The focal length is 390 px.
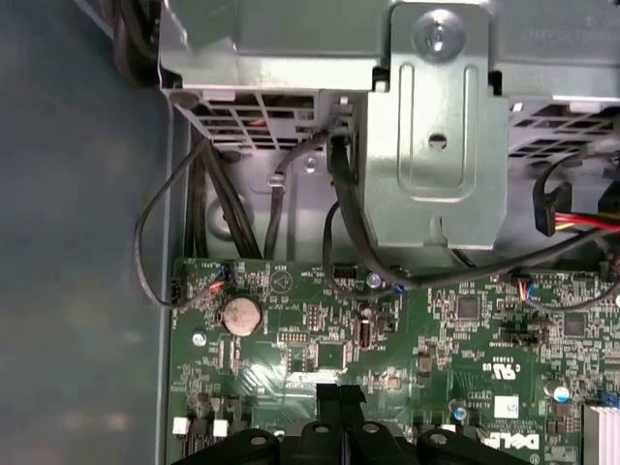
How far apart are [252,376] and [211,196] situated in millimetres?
106

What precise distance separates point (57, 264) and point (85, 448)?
2.78 inches

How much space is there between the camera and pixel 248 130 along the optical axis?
183mm

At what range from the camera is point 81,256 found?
0.433ft

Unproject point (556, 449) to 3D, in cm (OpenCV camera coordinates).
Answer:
(13.4, 11.5, 20.5)

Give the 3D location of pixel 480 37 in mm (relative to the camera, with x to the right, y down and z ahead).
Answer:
(58, -68, 129)

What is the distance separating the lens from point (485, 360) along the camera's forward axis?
20.7 centimetres

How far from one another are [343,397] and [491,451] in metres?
0.058

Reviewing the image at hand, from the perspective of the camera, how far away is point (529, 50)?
5.12 inches

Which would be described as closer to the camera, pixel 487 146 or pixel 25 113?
pixel 25 113

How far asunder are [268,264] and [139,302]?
6.8cm

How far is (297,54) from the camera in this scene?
132mm

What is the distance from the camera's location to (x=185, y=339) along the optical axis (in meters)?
0.210

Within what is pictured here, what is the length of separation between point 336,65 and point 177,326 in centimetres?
15.7

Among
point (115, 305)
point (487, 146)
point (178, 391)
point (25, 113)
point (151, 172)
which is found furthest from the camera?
point (178, 391)

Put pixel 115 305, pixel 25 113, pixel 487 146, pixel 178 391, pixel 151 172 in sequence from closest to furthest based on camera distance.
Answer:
pixel 25 113 < pixel 487 146 < pixel 115 305 < pixel 151 172 < pixel 178 391

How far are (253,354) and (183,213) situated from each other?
91 millimetres

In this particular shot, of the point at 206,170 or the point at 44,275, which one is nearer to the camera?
the point at 44,275

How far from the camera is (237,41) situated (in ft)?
0.431

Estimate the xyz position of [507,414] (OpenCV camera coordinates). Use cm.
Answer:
(10.8, 9.6, 20.6)

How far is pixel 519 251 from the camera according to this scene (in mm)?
222

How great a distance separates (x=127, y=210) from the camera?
0.164m

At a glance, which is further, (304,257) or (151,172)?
(304,257)
